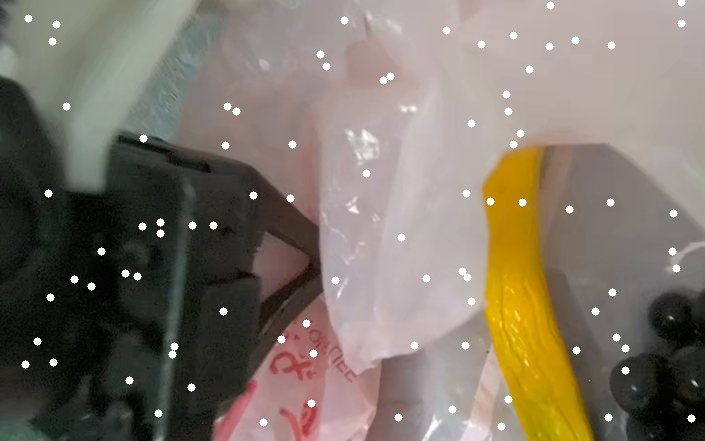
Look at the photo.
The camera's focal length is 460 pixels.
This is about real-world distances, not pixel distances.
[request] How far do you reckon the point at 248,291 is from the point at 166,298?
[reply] Estimated: 0.6 inches.
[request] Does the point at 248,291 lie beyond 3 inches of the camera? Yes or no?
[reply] Yes
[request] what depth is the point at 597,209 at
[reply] Looks like 7.5 inches.
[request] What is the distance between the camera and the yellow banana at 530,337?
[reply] About 6.4 inches from the camera.
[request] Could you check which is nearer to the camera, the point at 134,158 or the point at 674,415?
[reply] The point at 134,158 is in front.
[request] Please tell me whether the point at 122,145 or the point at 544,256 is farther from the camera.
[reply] The point at 544,256.
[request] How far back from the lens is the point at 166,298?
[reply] Looks like 3.7 inches.
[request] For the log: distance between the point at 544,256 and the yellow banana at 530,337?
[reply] It's about 1.7 inches.
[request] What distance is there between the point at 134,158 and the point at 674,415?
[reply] 6.7 inches or so.
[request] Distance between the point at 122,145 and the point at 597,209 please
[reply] Approximately 6.9 inches.
